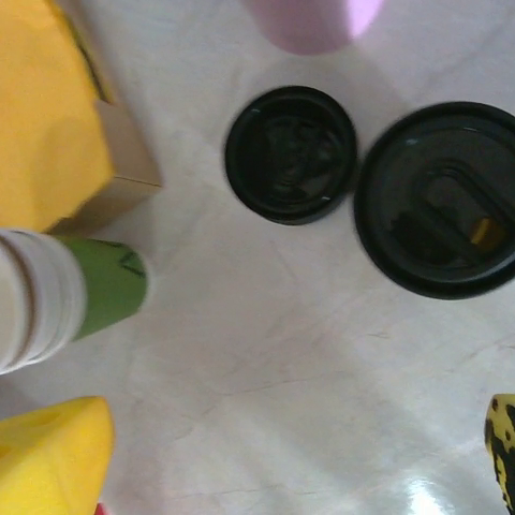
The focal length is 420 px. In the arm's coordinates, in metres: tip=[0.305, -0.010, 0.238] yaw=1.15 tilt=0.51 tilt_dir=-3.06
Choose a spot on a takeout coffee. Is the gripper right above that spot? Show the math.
Takeout coffee: pixel (455, 199)
Spot straight below the gripper: (377, 302)
Error right in the image ≈ 0.042 m
Error up in the image ≈ 0.060 m
Image right, in the arm's axes = (cos(yaw), sin(yaw)) = (cos(1.15), sin(1.15)) = (0.408, 0.913)
Image up, in the arm's axes = (-sin(yaw), cos(yaw)) = (-0.913, 0.408)
Move = error right * image right + error up * image up = 0.042 * (0.408, 0.913) + 0.060 * (-0.913, 0.408) = (-0.038, 0.063) m
Target = tip + move = (0.305, -0.010) + (-0.038, 0.063) = (0.267, 0.053) m
Length of the move = sqrt((-0.038)^2 + 0.063^2) = 0.074 m
Lined up (within 0.02 m)? 0.074 >= 0.02, so no
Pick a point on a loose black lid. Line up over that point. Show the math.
Loose black lid: pixel (291, 153)
Spot straight below the gripper: (377, 302)
Error right in the image ≈ -0.056 m
Error up in the image ≈ 0.105 m
Image right, in the arm's axes = (cos(yaw), sin(yaw)) = (cos(1.15), sin(1.15)) = (0.408, 0.913)
Image up, in the arm's axes = (-sin(yaw), cos(yaw)) = (-0.913, 0.408)
Move = error right * image right + error up * image up = -0.056 * (0.408, 0.913) + 0.105 * (-0.913, 0.408) = (-0.119, -0.008) m
Target = tip + move = (0.305, -0.010) + (-0.119, -0.008) = (0.186, -0.018) m
Length of the move = sqrt((-0.119)^2 + (-0.008)^2) = 0.119 m
Lined up to begin with (within 0.02 m)? 0.119 >= 0.02, so no
